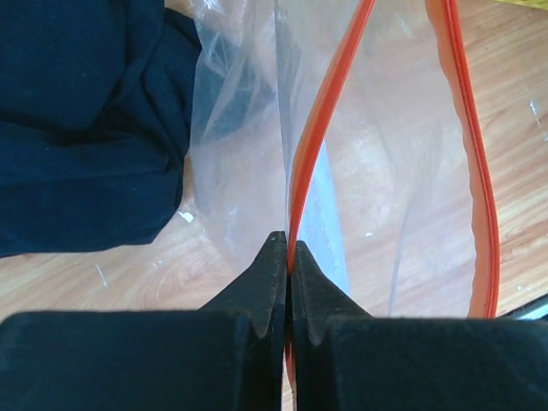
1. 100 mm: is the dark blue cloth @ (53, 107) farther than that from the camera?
yes
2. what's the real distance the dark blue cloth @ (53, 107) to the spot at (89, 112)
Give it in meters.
0.021 m
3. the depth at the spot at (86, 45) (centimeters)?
26.1 cm
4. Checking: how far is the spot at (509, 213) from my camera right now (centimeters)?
38.2 cm
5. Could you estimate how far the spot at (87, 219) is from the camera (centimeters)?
29.1 cm
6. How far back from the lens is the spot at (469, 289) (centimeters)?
39.4 cm
